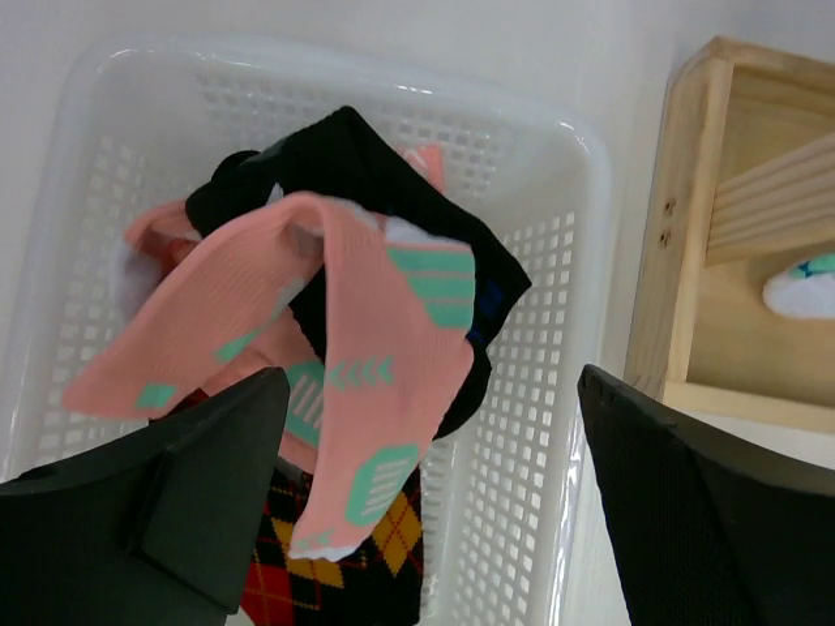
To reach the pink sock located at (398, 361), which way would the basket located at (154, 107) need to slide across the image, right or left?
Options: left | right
right
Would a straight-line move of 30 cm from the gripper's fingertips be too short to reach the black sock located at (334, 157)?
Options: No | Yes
No
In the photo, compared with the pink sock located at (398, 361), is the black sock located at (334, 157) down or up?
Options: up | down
up
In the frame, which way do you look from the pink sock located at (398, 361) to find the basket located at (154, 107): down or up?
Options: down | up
up
